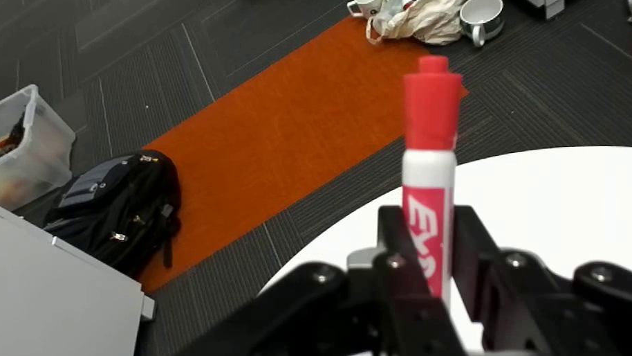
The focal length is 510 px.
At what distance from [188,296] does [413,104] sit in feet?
4.420

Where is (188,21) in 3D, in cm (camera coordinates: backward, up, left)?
(-218.0, 66.1, 54.0)

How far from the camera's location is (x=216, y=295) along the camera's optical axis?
1366mm

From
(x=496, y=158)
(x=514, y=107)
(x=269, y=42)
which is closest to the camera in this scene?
(x=496, y=158)

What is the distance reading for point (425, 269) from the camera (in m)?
0.156

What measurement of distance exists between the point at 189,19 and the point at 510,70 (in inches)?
54.86

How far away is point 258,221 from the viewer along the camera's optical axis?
1.449m

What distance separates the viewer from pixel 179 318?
136.9 cm

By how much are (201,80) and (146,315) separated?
2.974 ft

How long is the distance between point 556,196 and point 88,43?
2485mm

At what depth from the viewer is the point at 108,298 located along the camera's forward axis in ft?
4.172

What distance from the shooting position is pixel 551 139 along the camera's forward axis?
47.76 inches

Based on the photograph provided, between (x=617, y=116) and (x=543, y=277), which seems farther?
(x=617, y=116)

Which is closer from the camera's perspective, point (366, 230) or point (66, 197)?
point (366, 230)

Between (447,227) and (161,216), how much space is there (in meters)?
1.446

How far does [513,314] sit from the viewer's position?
0.105 m

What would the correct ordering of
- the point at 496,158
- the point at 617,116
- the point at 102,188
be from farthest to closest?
the point at 102,188
the point at 617,116
the point at 496,158

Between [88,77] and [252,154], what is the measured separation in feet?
3.578

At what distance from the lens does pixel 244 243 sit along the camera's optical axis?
142.6 cm

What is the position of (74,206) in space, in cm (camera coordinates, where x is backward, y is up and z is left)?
(-147.4, -8.0, 68.9)

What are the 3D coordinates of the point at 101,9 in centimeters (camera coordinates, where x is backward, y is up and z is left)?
(-257.2, 83.8, 106.2)

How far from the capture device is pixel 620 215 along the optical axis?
361 mm

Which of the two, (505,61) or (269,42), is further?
(269,42)
